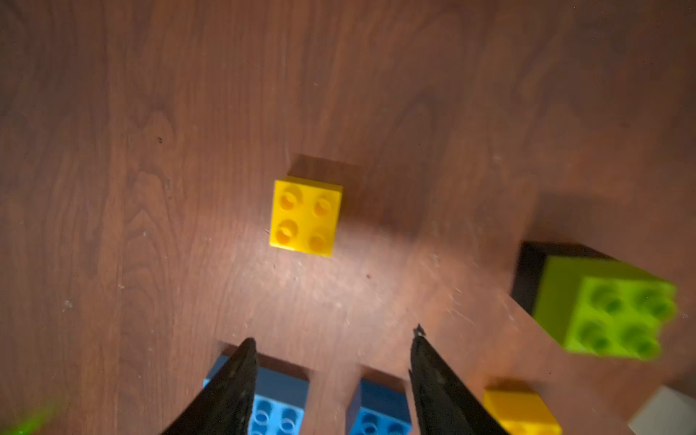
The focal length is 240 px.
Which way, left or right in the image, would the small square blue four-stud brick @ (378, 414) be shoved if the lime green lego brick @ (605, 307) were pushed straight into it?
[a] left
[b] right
a
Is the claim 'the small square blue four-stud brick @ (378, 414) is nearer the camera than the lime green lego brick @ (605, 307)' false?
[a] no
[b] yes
b
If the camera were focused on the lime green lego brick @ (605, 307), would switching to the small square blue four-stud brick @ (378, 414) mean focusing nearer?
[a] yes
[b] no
b
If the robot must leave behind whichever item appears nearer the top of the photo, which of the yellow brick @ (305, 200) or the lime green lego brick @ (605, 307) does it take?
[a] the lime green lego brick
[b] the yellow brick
a
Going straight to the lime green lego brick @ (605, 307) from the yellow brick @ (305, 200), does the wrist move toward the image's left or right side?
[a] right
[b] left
a
